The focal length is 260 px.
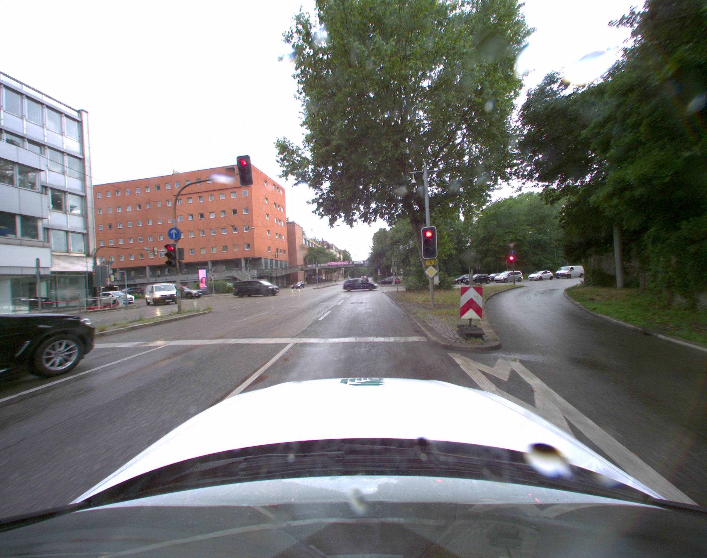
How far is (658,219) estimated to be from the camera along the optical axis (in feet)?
25.3

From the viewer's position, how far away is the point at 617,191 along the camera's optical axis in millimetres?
7180

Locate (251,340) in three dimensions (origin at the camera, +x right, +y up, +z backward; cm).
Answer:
(-268, -158, -665)

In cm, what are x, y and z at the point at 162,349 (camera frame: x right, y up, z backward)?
(-452, -164, -611)

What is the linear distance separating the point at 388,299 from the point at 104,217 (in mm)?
80992

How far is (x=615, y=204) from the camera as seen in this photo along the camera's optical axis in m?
7.66

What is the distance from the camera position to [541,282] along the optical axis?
32778mm

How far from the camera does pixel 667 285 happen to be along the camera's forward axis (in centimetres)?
990

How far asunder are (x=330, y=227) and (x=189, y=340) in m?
15.2

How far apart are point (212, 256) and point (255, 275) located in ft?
37.3

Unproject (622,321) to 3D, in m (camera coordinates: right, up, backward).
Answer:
(8.77, -1.43, -8.79)

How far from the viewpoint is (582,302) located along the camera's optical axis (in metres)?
13.4

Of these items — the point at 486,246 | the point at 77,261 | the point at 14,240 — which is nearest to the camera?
the point at 14,240

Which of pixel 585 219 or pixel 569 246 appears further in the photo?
pixel 569 246

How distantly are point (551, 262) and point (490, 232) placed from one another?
50.7 feet

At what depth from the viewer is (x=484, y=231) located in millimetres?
56872

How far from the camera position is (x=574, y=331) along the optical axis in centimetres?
743

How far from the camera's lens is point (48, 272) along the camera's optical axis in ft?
63.6

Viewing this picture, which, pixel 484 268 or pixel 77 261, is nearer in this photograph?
pixel 77 261

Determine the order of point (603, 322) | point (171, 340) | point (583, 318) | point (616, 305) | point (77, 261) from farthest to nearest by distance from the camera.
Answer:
point (77, 261) > point (616, 305) > point (583, 318) > point (603, 322) > point (171, 340)

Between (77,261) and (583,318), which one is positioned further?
(77,261)

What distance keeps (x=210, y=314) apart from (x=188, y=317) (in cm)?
119

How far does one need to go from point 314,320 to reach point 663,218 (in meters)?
11.0
